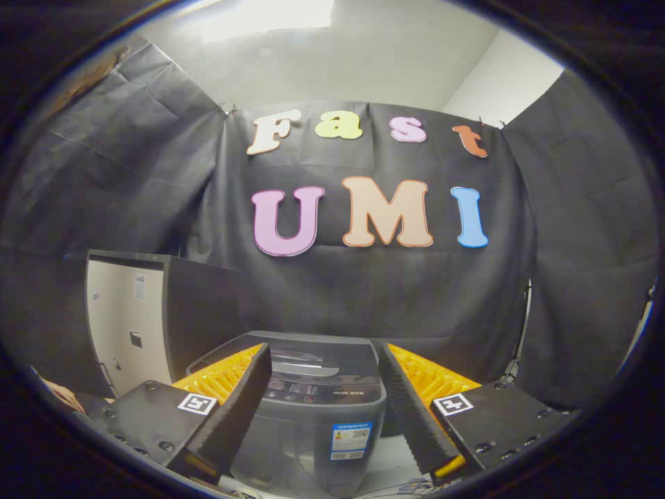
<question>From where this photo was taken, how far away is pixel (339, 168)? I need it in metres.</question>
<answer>0.837</answer>
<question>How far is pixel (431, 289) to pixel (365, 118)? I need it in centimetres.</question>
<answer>91.2</answer>
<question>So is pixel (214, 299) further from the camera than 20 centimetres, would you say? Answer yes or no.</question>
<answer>Yes.</answer>
